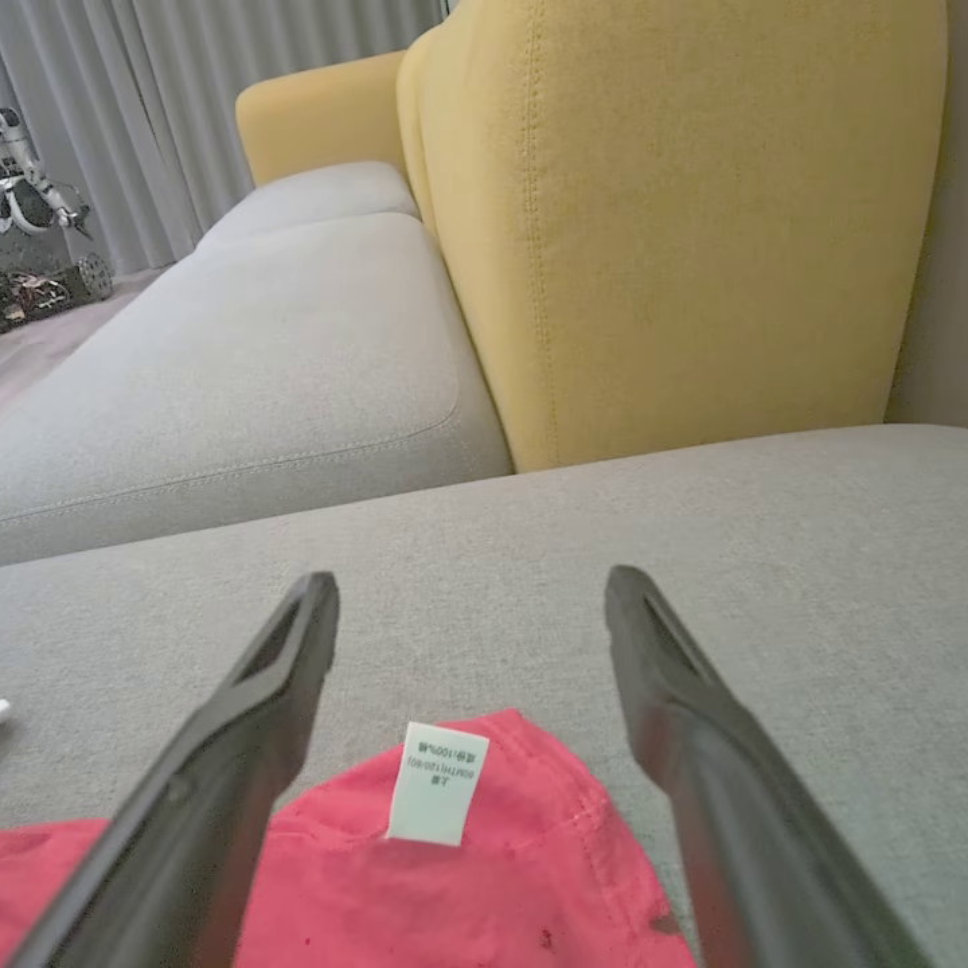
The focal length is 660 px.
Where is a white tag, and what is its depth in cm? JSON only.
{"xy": [440, 754], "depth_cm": 19.4}
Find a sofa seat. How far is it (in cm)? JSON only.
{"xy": [273, 394], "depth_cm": 61.9}
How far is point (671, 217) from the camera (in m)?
0.426
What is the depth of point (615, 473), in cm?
39.7
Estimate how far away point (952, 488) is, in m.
0.332
